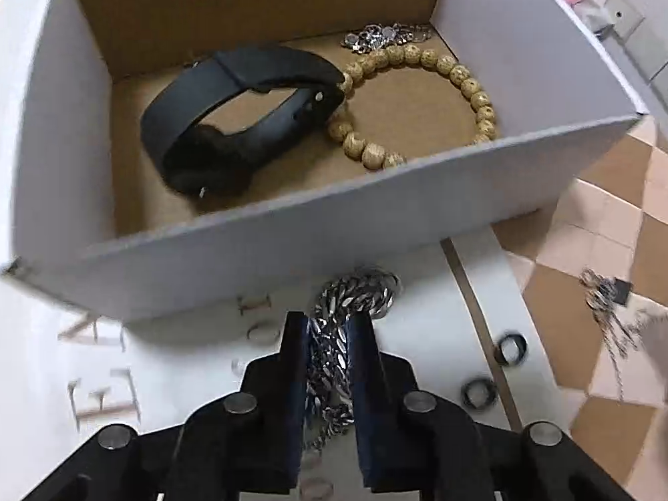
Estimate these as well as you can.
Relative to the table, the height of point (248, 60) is 0.049 metres.
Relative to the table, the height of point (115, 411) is 0.000 metres.
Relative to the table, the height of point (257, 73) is 0.048 metres.
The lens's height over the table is 0.140 metres.
